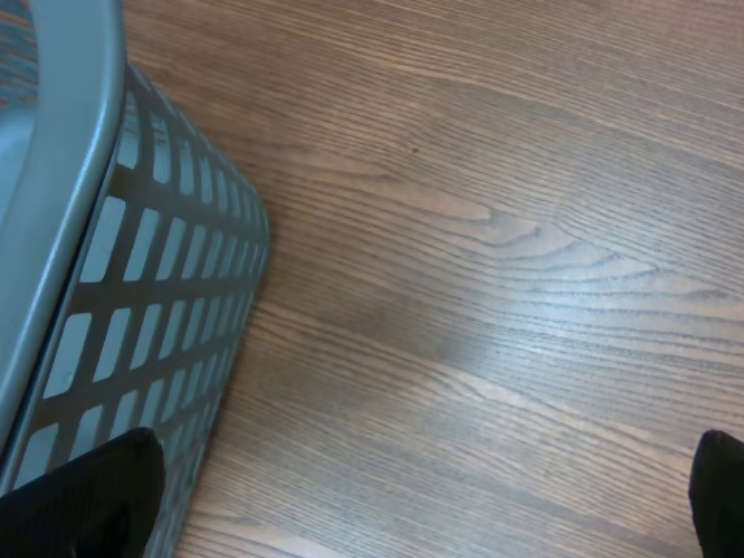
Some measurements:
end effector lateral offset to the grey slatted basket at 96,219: left 8.9 centimeters
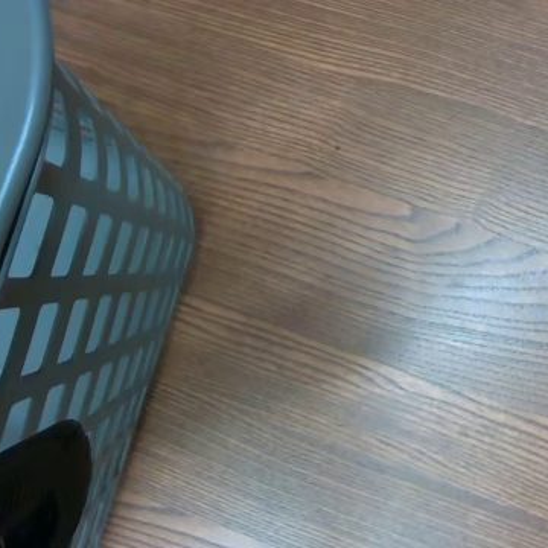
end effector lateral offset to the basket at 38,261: left 10.2 centimeters
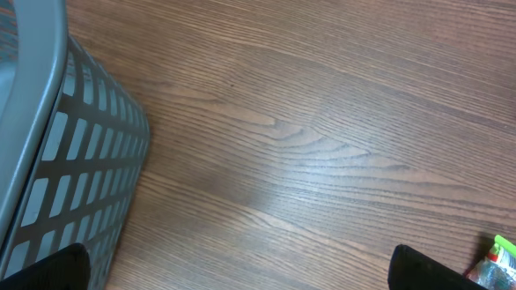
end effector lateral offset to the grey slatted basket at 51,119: left 8.8 centimeters
